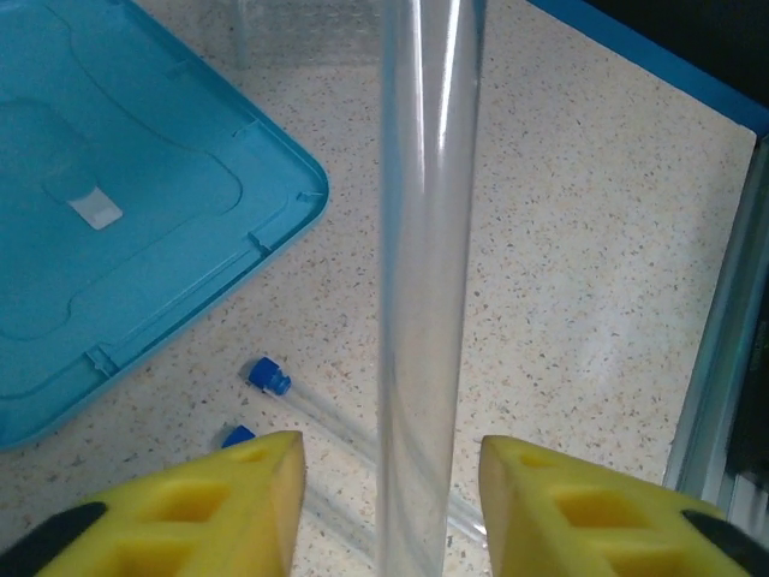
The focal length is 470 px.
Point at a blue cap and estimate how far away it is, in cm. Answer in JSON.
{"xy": [266, 375], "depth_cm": 25.0}
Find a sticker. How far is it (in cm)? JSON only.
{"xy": [94, 207], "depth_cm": 27.9}
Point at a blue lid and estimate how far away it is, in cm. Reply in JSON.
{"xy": [153, 189], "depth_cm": 29.3}
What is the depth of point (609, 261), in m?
0.347
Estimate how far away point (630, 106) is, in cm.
43.7
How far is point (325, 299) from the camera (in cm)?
28.9
